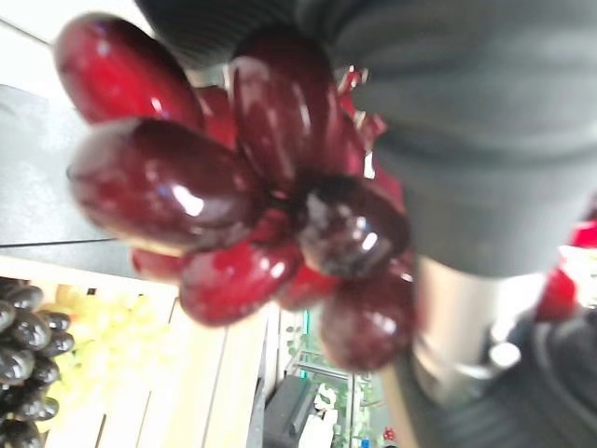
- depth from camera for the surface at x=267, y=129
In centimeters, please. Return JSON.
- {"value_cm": 7.0}
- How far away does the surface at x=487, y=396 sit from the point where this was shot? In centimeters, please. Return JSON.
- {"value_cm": 7.6}
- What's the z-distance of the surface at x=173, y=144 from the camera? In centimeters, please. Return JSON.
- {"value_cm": 5.7}
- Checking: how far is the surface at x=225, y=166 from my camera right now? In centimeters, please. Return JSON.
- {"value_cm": 6.5}
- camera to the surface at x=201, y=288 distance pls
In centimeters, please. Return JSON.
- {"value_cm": 7.2}
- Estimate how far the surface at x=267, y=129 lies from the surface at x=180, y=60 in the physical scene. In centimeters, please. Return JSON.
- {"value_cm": 3.4}
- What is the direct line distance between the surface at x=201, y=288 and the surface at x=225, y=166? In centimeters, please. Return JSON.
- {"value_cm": 3.0}
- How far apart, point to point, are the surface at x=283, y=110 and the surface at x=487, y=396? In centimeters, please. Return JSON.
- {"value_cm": 8.8}
